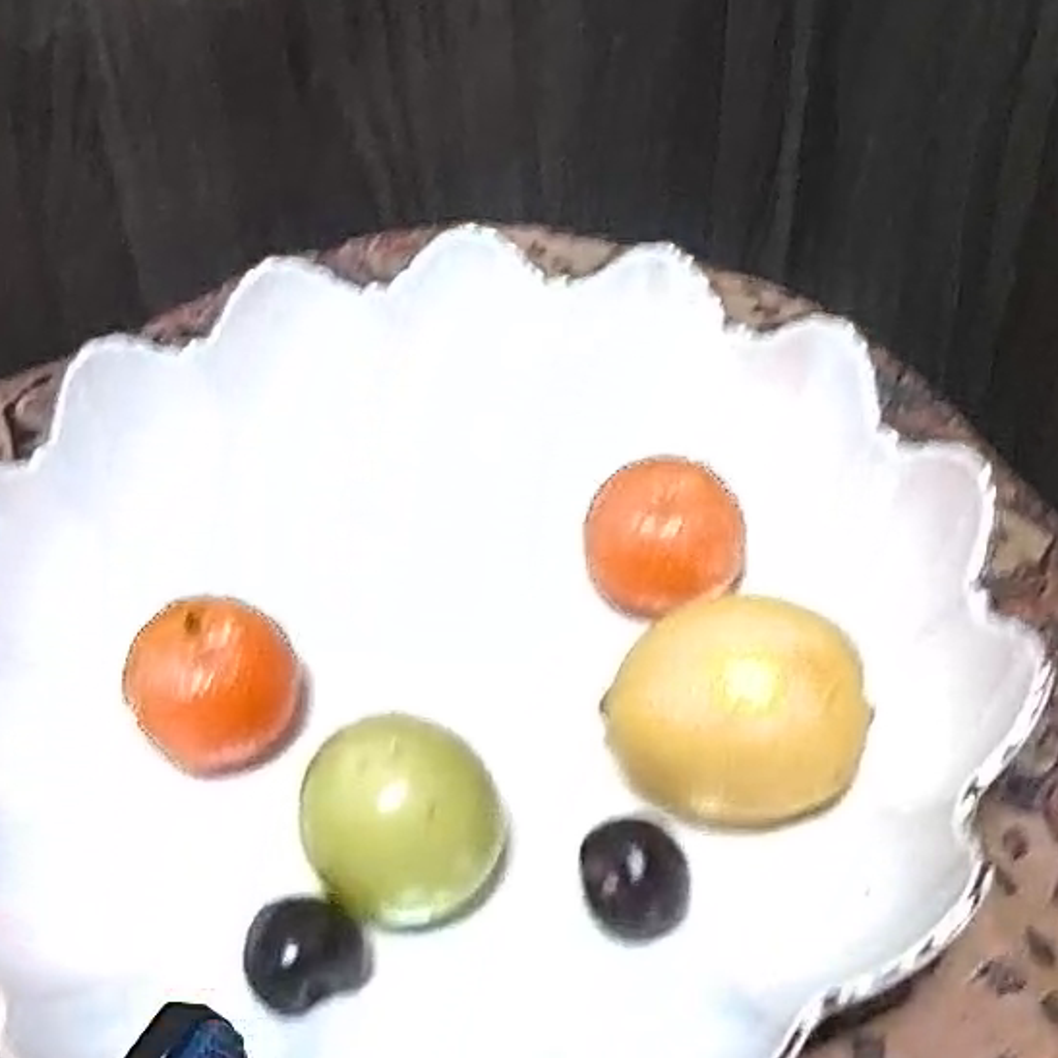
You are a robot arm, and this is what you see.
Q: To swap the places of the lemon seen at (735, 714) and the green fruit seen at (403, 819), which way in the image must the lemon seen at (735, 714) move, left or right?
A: left
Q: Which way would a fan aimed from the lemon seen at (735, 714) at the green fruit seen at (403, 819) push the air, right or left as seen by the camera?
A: left
